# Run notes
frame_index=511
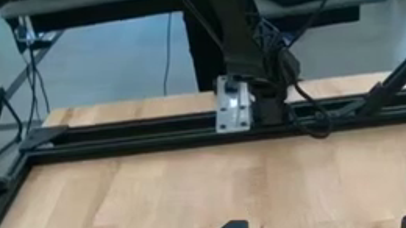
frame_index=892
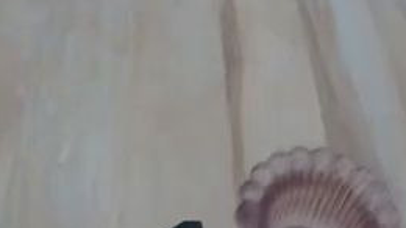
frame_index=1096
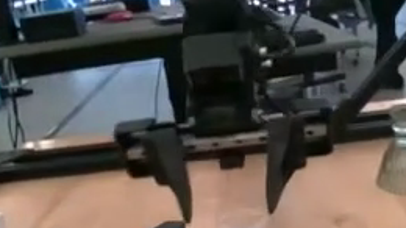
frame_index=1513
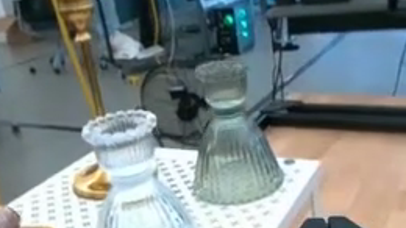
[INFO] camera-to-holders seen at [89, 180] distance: 42 centimetres
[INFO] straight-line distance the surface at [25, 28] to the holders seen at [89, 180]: 525 centimetres
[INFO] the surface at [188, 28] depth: 498 centimetres
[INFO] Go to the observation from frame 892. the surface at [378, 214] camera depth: 11 centimetres
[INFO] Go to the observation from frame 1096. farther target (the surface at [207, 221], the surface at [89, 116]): the surface at [89, 116]
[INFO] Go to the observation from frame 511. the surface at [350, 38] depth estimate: 318 centimetres
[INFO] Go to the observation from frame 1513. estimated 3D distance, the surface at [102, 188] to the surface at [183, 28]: 464 centimetres
